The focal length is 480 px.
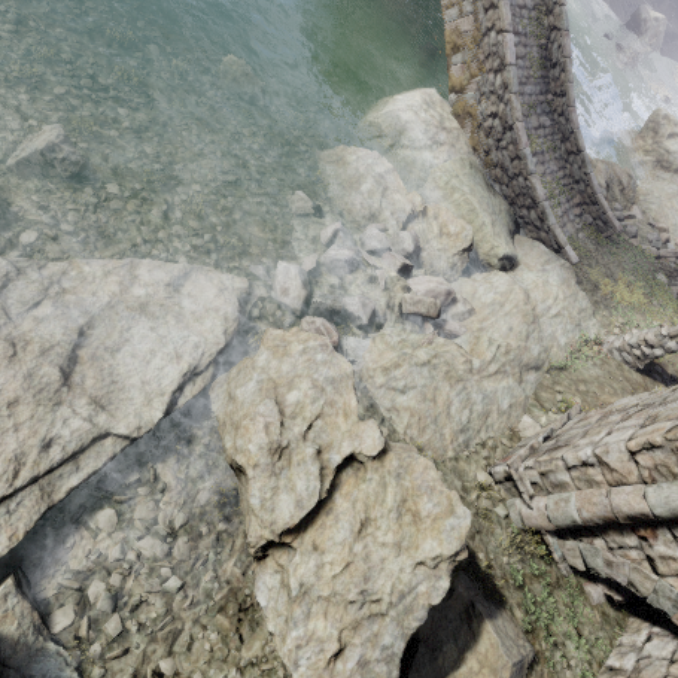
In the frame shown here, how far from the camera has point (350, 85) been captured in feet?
43.2

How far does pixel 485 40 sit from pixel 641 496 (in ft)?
37.2

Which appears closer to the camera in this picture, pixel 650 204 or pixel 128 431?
pixel 128 431

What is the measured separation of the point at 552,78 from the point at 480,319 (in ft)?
31.3

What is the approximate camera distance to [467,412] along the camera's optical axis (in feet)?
27.7

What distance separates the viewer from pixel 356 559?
4775 mm

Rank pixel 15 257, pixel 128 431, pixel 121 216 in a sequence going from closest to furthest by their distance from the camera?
pixel 128 431
pixel 15 257
pixel 121 216

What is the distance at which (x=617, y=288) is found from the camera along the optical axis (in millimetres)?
13042

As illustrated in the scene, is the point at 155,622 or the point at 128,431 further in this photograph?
the point at 128,431

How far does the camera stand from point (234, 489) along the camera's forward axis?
6400mm

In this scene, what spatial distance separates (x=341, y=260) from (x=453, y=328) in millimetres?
2710

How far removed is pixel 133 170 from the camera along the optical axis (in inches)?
334

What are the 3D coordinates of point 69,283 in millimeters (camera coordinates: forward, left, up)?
(6661, 3533, 755)

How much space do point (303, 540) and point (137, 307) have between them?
12.9 ft

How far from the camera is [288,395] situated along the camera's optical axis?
577 cm

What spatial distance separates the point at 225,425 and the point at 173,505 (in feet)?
3.63

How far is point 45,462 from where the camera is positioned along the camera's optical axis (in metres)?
5.35

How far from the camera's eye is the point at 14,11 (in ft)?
28.8

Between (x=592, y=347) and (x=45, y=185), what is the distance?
11.6 metres

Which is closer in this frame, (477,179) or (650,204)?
(477,179)

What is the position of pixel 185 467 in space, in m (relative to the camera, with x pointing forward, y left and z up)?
(6.33, 1.89, -1.59)

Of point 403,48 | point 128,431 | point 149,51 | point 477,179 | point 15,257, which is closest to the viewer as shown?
point 128,431

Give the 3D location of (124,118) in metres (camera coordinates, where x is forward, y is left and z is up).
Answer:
(8.96, 3.90, 4.08)
